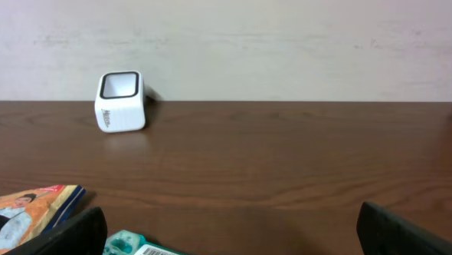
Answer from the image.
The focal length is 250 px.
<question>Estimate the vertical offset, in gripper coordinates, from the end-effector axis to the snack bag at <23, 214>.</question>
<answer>Down by 99mm</answer>
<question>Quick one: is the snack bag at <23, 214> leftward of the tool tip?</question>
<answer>Yes</answer>
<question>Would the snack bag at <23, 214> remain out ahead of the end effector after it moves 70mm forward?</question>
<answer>Yes</answer>
